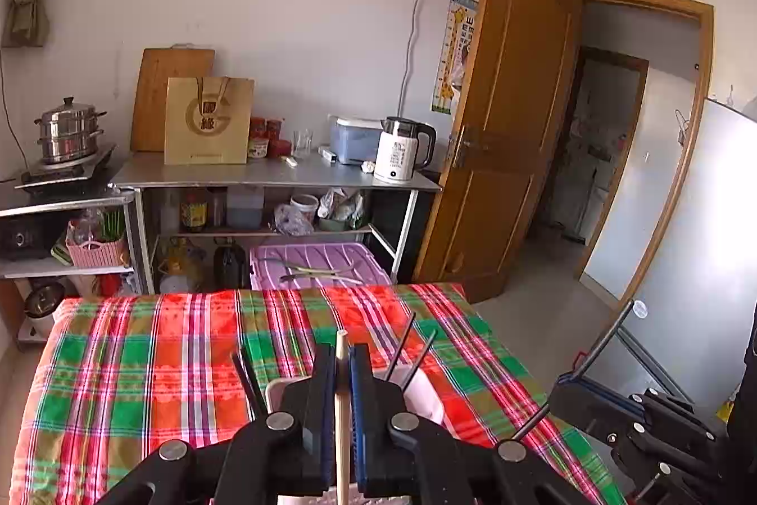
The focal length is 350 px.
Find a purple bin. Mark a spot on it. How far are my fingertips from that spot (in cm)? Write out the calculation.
Where the fingertips would meet: at (343, 353), depth ≈ 13.1 cm
Purple bin: at (315, 264), depth ≈ 142.9 cm
Ahead = object depth − fingertip depth = 142.9 − 13.1 = 129.8 cm
Right of the fingertips ≈ -11.9 cm
Down from the fingertips ≈ -3.2 cm
Total distance = √(ahead² + right² + down²) = √(129.8² + (-11.9)² + (-3.2)²) = 130.4 cm
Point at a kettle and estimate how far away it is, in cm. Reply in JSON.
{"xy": [402, 149], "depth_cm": 118.4}
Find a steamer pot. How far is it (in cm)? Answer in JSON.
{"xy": [68, 132], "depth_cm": 83.9}
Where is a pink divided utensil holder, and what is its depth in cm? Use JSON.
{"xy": [427, 399], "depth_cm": 30.1}
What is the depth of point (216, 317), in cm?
52.0
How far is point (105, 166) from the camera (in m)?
1.070
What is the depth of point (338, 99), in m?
1.443
